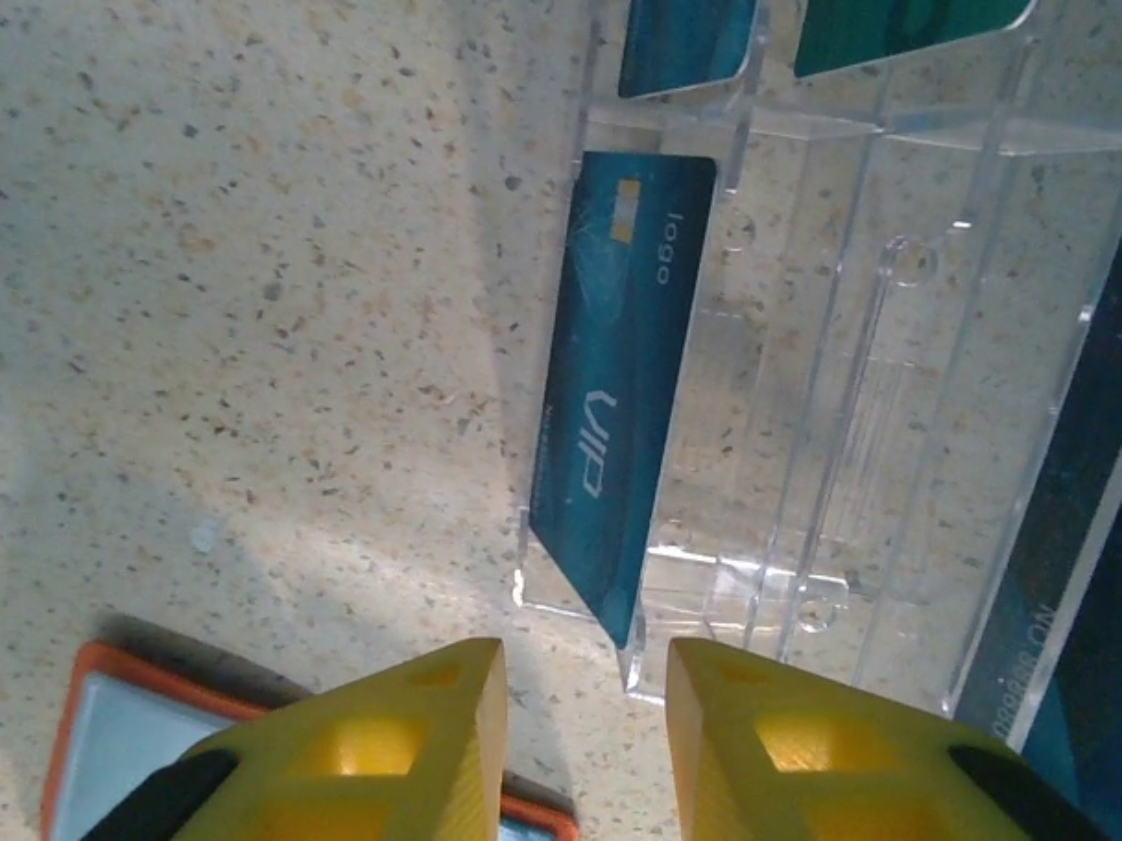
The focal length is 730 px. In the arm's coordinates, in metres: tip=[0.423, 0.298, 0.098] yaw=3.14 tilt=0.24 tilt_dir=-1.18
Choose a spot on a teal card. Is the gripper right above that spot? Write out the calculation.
Teal card: at (914, 2)
Where the gripper would land: (604, 543)
Offset right in the picture ≈ 0.043 m
Offset up in the picture ≈ 0.084 m
Picture right, in the arm's axes = (cos(yaw), sin(yaw)) = (cos(3.14), sin(3.14)) = (-1.000, 0.002)
Picture up, in the arm's axes = (-sin(yaw), cos(yaw)) = (-0.002, -1.000)
Move = offset right · picture right + offset up · picture up = 0.043 · (-1.000, 0.002) + 0.084 · (-0.002, -1.000) = (-0.043, -0.084) m
New position = tip + move = (0.423, 0.298) + (-0.043, -0.084) = (0.380, 0.214) m
Length of the move = √((-0.043)² + (-0.084)²) = 0.094 m
Lined up (within 0.02 m)? 0.094 ≥ 0.02, so no
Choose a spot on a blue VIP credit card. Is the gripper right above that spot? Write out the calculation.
Blue VIP credit card: at (619, 417)
Where the gripper would land: (604, 543)
Offset right in the picture ≈ 0.003 m
Offset up in the picture ≈ 0.022 m
Picture right, in the arm's axes = (cos(yaw), sin(yaw)) = (cos(3.14), sin(3.14)) = (-1.000, 0.002)
Picture up, in the arm's axes = (-sin(yaw), cos(yaw)) = (-0.002, -1.000)
Move = offset right · picture right + offset up · picture up = 0.003 · (-1.000, 0.002) + 0.022 · (-0.002, -1.000) = (-0.003, -0.022) m
New position = tip + move = (0.423, 0.298) + (-0.003, -0.022) = (0.420, 0.276) m
Length of the move = √((-0.003)² + (-0.022)²) = 0.022 m
Lined up (within 0.02 m)? 0.022 ≥ 0.02, so no
